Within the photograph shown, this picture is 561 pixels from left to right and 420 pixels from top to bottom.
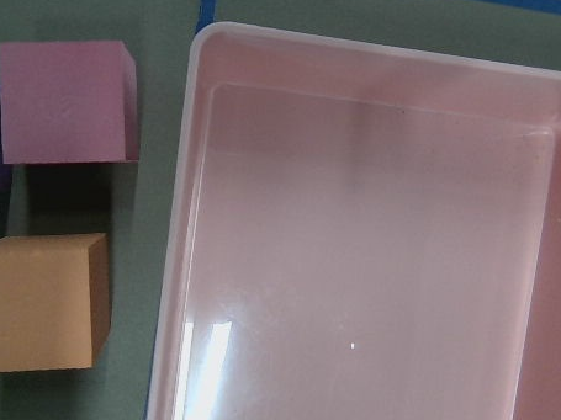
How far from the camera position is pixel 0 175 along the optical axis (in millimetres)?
307

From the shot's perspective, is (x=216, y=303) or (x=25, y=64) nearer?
(x=25, y=64)

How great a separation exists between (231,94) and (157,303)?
0.136 m

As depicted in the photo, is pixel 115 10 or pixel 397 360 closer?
pixel 115 10

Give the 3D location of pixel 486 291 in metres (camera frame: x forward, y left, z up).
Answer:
(0.375, -0.132, -0.052)

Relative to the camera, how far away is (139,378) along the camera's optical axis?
351 mm

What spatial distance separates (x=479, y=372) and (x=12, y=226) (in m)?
0.308

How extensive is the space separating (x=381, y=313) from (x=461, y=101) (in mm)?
138

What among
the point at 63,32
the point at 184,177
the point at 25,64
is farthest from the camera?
the point at 63,32

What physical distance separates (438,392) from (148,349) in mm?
188

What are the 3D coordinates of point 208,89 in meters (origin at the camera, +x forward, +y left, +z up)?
(0.338, 0.043, 0.072)

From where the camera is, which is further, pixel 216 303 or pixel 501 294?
pixel 501 294

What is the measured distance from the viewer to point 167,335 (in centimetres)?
26.5

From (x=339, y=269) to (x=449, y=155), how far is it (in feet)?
0.325

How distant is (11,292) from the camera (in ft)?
0.914

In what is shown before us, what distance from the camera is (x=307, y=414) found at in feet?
1.199

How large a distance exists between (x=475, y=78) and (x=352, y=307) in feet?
0.525

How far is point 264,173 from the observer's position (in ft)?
1.144

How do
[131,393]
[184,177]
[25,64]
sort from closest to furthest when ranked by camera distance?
[184,177]
[25,64]
[131,393]

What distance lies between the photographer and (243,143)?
34.6cm

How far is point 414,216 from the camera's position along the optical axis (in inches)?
14.33

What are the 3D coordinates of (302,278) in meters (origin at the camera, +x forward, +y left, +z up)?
(0.358, -0.014, -0.043)

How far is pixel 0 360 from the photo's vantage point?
28.1 centimetres
